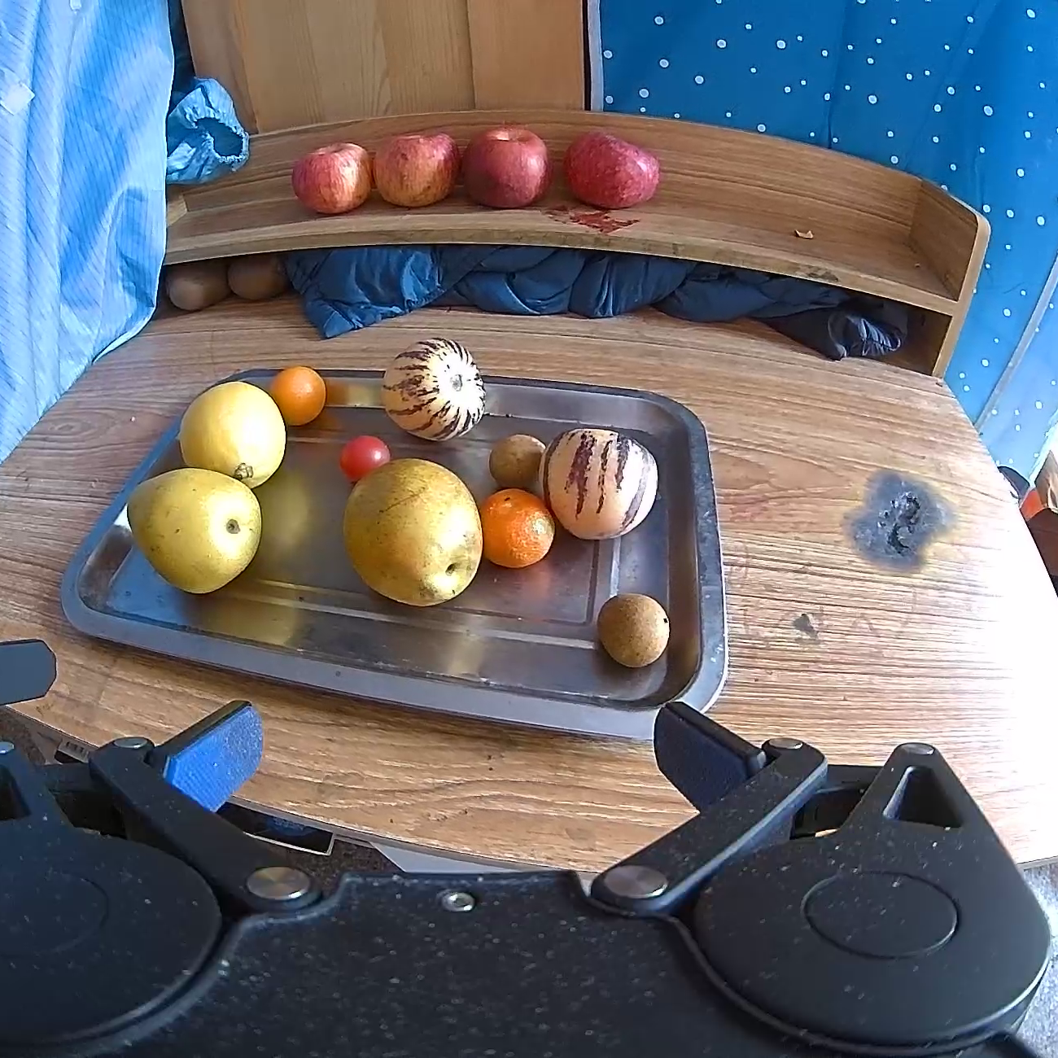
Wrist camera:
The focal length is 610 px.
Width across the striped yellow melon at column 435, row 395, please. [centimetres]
5.1
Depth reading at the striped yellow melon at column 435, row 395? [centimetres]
29.2
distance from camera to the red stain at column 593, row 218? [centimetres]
37.0
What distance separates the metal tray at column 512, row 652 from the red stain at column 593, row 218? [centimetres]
30.9
